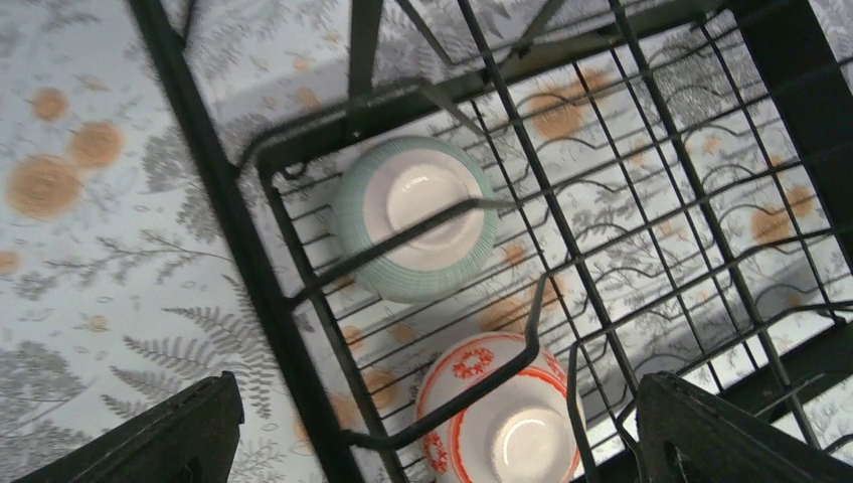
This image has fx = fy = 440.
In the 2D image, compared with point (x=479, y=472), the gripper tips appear higher.
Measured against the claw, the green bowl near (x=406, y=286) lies left.
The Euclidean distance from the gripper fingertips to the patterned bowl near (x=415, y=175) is 15.9 centimeters.
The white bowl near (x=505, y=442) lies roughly 16.3 centimeters from the fingertips.
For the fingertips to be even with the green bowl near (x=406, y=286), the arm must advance 14.9 centimeters.
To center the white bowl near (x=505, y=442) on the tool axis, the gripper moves 3.9 centimeters right and 12.6 centimeters down.
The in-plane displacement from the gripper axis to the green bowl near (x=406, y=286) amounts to 1.6 centimeters left and 6.1 centimeters down.
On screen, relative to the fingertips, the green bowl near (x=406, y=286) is higher.
